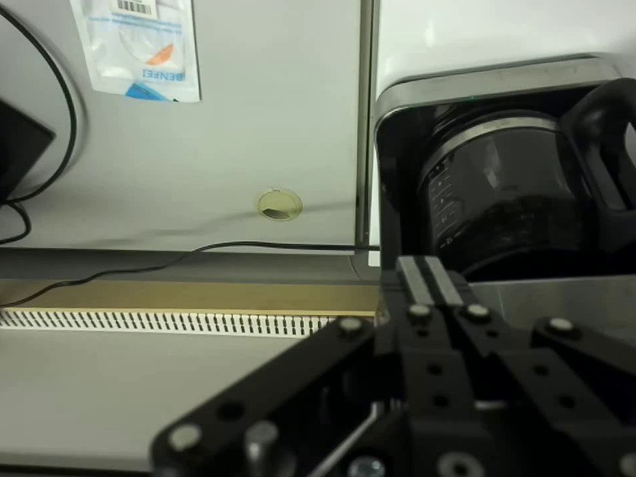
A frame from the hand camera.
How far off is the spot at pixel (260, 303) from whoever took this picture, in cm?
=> 72.5 centimeters.
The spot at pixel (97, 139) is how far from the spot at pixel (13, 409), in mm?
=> 402 millimeters.
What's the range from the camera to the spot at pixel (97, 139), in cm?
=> 70.9 centimeters.
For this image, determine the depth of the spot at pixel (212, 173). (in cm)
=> 73.1 centimeters.
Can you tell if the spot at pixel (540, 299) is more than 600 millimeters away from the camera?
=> No.
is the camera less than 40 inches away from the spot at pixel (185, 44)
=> Yes.
